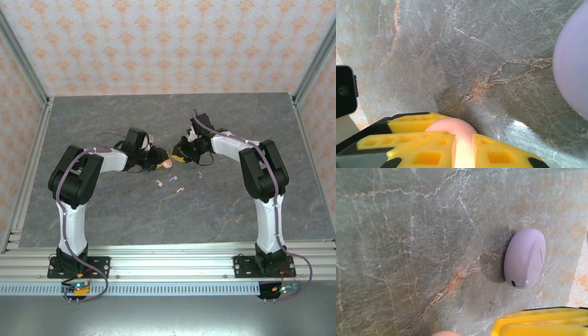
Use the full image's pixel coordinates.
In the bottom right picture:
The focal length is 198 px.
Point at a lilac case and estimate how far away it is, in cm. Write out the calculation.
Pixel: (524, 257)
Edge pixels: (517, 287), (531, 229)
Size in the image = √((531 − 517)² + (287 − 229)²) = 60 px
Real size ≈ 4.6 cm
Distance from the camera = focal length × real size / size in the image = 198 × 4.6 / 60 = 15.2 cm
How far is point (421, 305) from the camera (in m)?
0.095
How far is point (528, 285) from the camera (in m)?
0.158
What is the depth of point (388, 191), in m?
0.069
